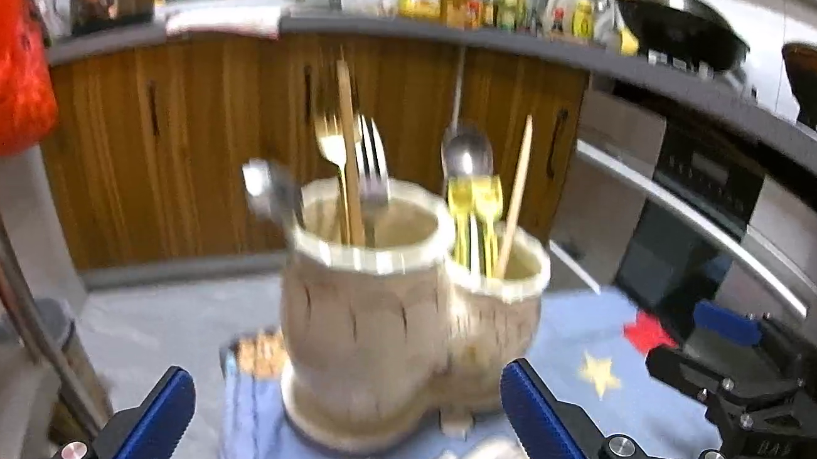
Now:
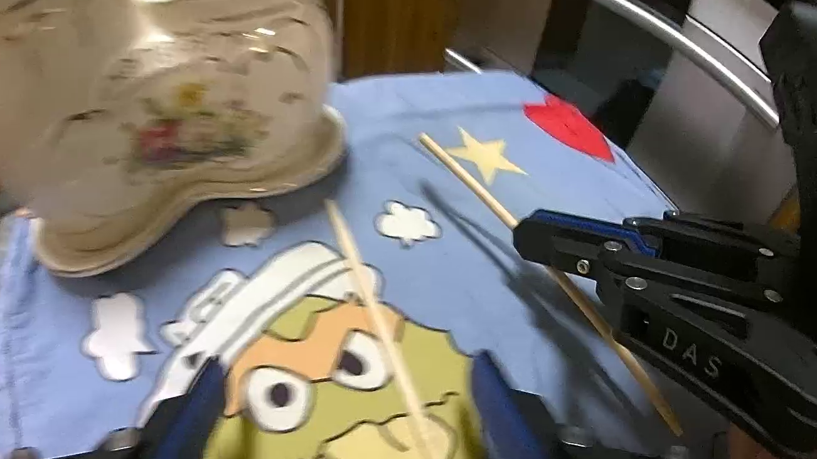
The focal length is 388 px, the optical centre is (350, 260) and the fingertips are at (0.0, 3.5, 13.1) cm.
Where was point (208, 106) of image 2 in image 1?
[478, 359]
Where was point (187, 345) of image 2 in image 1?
out of view
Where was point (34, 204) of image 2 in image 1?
[324, 390]
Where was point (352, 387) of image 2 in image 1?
out of view
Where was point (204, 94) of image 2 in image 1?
[478, 352]
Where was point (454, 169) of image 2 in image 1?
[584, 389]
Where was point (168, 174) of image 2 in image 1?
[425, 388]
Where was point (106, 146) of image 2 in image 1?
[417, 377]
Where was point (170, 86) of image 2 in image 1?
[463, 345]
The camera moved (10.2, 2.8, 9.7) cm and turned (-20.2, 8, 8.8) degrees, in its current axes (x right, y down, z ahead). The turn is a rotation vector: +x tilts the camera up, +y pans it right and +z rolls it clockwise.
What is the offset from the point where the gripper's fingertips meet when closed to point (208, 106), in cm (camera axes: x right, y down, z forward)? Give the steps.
Same point in image 1: (478, 359)
Lens distortion: too large to triangulate
Depth ≈ 13.5 cm
Right of the camera ≈ -5.5 cm
Down from the camera ≈ -6.0 cm
From the fingertips = (right, down, depth) - fingertips = (-5.5, -6.0, 13.5) - (0.0, 3.5, 13.1) = (-5.5, -9.5, 0.4) cm
Between the fingers? no
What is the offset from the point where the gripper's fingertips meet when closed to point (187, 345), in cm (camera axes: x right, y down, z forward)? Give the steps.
Same point in image 1: out of view, so can't triangulate
Depth ≈ 15.2 cm
Right of the camera ≈ -6.9 cm
Down from the camera ≈ 3.6 cm
From the fingertips = (right, down, depth) - fingertips = (-6.9, 3.6, 15.2) - (0.0, 3.5, 13.1) = (-6.9, 0.1, 2.1) cm
Between the fingers? no
